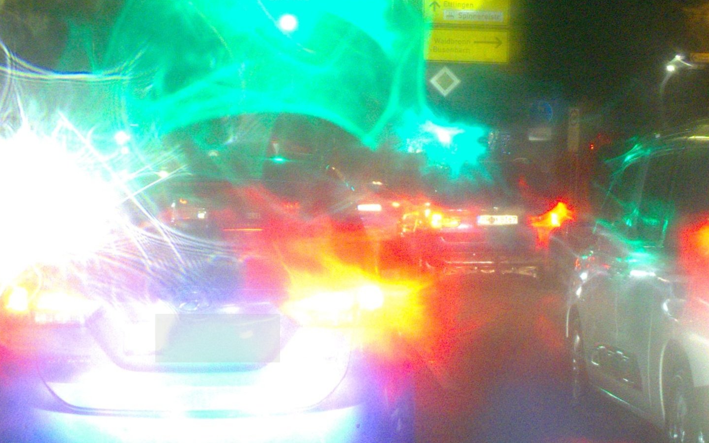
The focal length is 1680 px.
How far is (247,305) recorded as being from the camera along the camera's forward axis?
20.3 ft

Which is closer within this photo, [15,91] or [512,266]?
[15,91]

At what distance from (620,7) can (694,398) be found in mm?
36769

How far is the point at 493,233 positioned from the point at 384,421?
15103 millimetres

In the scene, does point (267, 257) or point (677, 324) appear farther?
point (677, 324)

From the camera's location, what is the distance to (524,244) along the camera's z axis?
21.2 meters

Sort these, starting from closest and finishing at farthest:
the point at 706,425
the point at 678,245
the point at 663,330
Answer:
the point at 706,425
the point at 663,330
the point at 678,245

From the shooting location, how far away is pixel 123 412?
6085 millimetres

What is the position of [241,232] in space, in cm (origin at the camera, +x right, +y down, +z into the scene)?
(-41, 4, 612)

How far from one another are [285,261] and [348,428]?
648 millimetres

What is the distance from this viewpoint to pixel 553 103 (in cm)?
3954

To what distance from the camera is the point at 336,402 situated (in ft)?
20.2

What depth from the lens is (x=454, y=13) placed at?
4328 centimetres

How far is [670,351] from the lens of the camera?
7.97 meters

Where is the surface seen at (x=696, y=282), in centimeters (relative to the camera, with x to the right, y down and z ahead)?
(142, 25, 702)

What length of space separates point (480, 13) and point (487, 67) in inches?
55.1

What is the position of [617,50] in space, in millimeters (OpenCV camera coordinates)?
(6723, -4330, 43081)

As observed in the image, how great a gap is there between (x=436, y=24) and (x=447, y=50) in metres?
0.74

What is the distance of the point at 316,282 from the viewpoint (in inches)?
243

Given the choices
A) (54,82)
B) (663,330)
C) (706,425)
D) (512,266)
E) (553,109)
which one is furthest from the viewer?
(553,109)

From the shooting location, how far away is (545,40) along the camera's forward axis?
43.4 m

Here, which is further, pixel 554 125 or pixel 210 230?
pixel 554 125

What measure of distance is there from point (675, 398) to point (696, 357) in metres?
1.09
